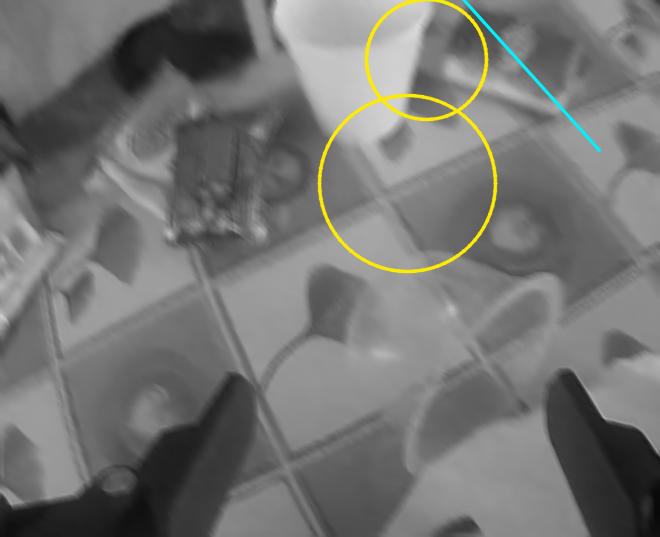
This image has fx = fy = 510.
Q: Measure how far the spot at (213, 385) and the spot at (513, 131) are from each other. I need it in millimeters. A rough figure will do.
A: 208 mm.
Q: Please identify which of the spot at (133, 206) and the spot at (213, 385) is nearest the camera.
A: The spot at (213, 385).
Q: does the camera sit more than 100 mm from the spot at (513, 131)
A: Yes.
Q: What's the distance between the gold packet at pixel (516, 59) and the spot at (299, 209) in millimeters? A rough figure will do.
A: 147 mm.
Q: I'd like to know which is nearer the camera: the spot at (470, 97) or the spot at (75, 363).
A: The spot at (75, 363).
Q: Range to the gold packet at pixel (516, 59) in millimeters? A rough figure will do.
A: 253 mm.
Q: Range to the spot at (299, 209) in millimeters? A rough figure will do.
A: 262 mm.
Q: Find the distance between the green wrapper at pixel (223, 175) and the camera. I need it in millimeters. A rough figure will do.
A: 236 mm.
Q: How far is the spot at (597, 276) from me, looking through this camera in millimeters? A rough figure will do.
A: 222 mm.
